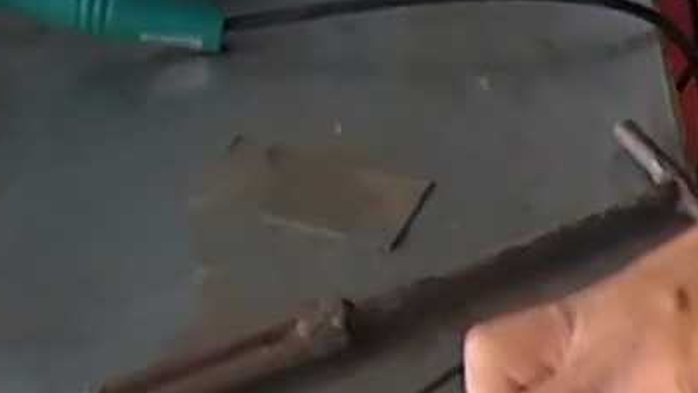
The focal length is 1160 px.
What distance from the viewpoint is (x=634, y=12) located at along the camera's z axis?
0.514 meters

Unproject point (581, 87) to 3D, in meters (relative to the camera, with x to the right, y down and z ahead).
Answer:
(0.098, -0.046, 0.487)

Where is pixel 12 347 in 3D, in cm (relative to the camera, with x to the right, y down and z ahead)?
(-11.0, 5.0, 38.5)

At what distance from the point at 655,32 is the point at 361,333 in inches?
8.94

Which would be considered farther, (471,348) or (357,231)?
(357,231)

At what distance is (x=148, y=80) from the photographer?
1.673 ft

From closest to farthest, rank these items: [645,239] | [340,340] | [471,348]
[471,348], [340,340], [645,239]

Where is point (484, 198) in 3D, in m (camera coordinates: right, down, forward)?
(0.051, 0.001, 0.435)

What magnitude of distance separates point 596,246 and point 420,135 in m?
0.091

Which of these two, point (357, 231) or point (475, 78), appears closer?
point (357, 231)

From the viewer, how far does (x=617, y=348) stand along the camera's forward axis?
0.894 feet

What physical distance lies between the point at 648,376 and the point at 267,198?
205 mm

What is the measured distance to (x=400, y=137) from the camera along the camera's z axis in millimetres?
462

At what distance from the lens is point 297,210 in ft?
1.419

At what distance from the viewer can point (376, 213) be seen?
1.400ft

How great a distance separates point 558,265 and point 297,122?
0.433 ft

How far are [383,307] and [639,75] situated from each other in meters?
0.184

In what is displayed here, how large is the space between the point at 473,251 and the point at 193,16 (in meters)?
0.168

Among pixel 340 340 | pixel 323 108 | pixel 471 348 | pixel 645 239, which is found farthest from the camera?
pixel 323 108

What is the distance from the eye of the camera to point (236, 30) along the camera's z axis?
0.503 m

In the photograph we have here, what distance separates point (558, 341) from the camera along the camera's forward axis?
28.7 centimetres

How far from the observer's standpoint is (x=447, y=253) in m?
0.421

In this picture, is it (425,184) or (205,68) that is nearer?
(425,184)
